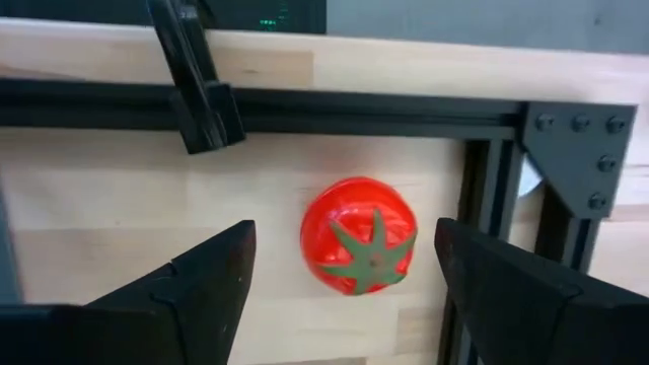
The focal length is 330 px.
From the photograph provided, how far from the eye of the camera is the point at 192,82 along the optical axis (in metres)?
0.132

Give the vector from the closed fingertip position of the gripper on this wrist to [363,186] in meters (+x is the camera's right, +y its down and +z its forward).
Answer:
(0.008, -0.016, 0.040)

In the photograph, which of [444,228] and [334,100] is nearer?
[444,228]

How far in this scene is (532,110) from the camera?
0.156 metres

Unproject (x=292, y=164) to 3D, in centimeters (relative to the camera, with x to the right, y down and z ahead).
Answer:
(-1.6, -0.9, 17.2)

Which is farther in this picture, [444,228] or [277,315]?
[277,315]

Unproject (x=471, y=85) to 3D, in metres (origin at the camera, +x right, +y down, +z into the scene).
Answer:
(0.079, -0.051, 0.175)

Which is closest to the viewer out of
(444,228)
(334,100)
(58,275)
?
(444,228)

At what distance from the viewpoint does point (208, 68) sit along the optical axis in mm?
133

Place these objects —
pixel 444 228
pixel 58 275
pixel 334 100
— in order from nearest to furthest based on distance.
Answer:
pixel 444 228
pixel 334 100
pixel 58 275

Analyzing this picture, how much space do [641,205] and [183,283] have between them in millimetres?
270

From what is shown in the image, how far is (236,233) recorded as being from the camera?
0.305ft

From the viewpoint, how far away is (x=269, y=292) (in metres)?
0.187

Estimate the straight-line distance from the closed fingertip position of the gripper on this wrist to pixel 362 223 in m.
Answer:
0.032

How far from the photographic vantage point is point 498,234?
6.88 inches

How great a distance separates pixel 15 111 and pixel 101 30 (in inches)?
1.94

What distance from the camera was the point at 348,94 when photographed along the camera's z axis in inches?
5.78

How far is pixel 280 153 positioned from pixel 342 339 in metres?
0.120

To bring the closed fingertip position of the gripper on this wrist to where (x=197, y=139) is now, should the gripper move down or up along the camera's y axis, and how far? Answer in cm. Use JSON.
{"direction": "up", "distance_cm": 3.6}

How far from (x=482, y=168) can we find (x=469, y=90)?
4.3 centimetres

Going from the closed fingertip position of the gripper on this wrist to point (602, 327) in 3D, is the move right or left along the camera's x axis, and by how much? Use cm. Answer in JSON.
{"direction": "right", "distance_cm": 3.3}

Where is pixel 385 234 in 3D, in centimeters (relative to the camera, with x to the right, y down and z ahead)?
(2.7, 2.3, 14.2)

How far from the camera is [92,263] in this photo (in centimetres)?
16.9

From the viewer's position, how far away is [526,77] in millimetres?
178

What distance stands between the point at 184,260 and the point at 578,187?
0.625 ft

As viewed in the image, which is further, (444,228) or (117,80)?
(117,80)

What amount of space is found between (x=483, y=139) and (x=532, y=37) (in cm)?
8.0
